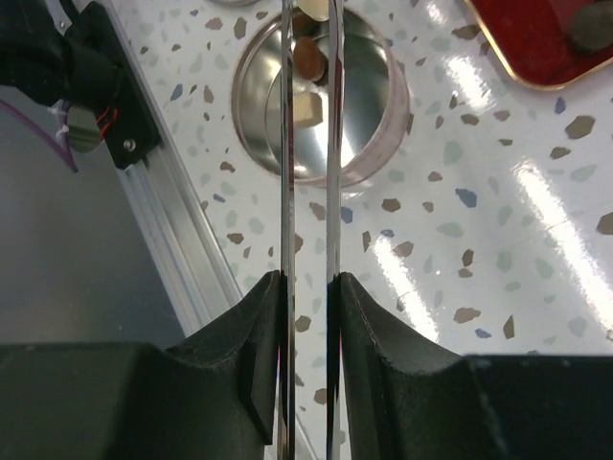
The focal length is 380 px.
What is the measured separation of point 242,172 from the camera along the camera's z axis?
382 millimetres

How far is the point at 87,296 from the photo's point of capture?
0.483 meters

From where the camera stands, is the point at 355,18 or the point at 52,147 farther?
the point at 52,147

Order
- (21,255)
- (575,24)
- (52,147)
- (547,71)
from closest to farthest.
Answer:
(575,24) < (547,71) < (52,147) < (21,255)

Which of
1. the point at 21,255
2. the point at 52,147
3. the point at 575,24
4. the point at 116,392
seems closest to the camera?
the point at 116,392

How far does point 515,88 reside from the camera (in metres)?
0.280

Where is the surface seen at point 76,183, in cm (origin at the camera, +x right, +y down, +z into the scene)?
(-30.7, -6.8, 48.2)

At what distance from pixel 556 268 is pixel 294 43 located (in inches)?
10.75

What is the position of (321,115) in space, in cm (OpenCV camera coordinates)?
(0.6, -10.6, 33.2)

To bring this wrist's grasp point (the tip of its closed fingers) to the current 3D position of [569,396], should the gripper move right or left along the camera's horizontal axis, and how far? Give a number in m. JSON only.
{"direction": "right", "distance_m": 0.023}

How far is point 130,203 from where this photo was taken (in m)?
0.444

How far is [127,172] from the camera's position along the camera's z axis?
0.444 m

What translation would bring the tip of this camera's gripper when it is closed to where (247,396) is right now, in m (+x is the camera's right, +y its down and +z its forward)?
(-0.010, 0.011, -0.083)

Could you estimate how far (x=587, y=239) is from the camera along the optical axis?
0.266 m

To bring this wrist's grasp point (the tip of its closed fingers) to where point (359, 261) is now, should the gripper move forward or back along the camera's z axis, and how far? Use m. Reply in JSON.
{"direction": "forward", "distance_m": 0.187}

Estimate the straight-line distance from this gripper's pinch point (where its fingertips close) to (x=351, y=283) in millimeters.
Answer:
25

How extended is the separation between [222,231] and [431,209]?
21.1cm

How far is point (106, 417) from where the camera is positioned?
31 mm

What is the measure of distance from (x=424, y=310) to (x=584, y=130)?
0.177 meters

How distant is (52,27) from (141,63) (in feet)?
0.321

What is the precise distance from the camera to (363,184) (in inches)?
13.05

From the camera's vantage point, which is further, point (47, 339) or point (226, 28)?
point (47, 339)

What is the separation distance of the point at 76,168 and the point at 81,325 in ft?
0.672

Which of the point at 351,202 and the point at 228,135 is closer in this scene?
the point at 351,202

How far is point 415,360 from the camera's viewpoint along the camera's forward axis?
4.1 centimetres

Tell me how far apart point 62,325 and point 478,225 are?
1.747 ft

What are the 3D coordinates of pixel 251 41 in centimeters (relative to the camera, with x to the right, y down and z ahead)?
(-5.0, -15.4, 29.7)
